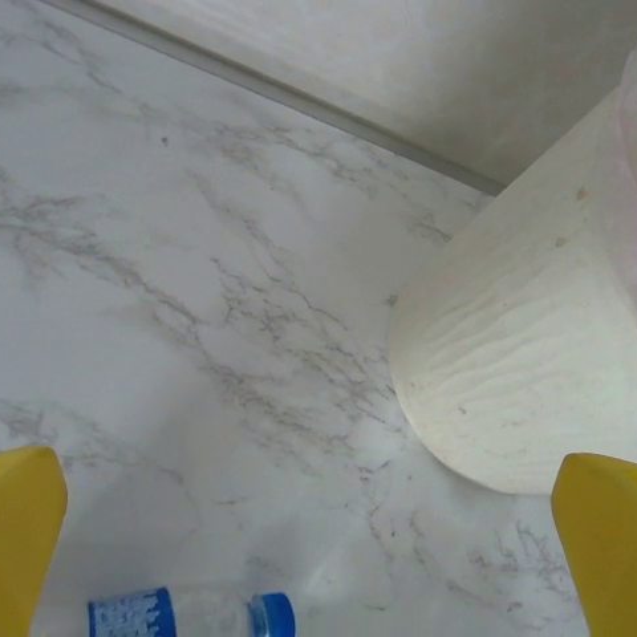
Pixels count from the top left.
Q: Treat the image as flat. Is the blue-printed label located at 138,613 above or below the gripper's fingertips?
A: The blue-printed label located at 138,613 appears below the gripper's fingertips in the image.
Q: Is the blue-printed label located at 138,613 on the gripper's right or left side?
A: Left, judging by the image.
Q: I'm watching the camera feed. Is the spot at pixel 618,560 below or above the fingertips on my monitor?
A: In the picture, the spot at pixel 618,560 is below the fingertips.
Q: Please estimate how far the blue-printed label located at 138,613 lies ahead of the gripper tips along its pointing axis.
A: Something like 85 millimeters.
